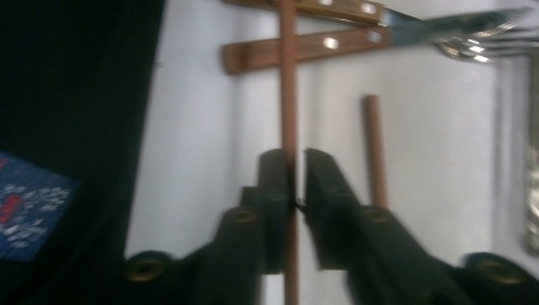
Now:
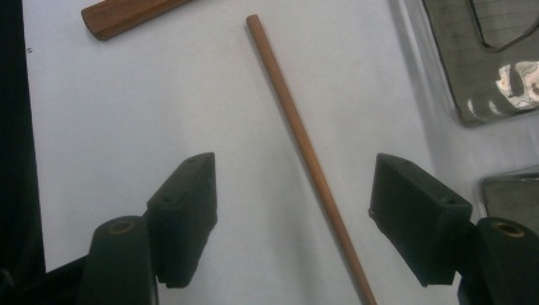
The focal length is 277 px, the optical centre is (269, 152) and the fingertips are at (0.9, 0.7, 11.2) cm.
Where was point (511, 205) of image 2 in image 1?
out of view
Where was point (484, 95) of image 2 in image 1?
out of view
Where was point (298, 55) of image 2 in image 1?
[400, 142]
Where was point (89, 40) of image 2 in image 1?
[219, 70]
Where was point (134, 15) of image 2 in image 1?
[268, 64]
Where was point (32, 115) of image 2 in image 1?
[147, 129]
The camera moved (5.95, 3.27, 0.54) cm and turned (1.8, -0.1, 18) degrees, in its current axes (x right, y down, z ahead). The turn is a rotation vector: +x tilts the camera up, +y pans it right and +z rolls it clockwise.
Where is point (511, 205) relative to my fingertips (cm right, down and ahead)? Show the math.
Match in image 1: out of view, so can't triangulate
Estimated depth ≈ 14.6 cm
Right of the camera = (x - centre x) * depth / focal length = (511 - 269) * 14.6 / 277 = 12.8 cm
Down from the camera = (y - centre y) * depth / focal length = (205 - 152) * 14.6 / 277 = 2.8 cm
From the fingertips = (right, down, depth) - fingertips = (12.8, 2.8, 14.6) - (0.9, 0.7, 11.2) = (11.9, 2.1, 3.4) cm
Between the fingers? no
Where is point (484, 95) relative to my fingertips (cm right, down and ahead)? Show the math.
Match in image 1: out of view, so can't triangulate
Estimated depth ≈ 15.0 cm
Right of the camera ≈ 11.8 cm
Down from the camera ≈ -3.1 cm
From the fingertips = (right, down, depth) - fingertips = (11.8, -3.1, 15.0) - (0.9, 0.7, 11.2) = (10.9, -3.8, 3.8) cm
Between the fingers? no
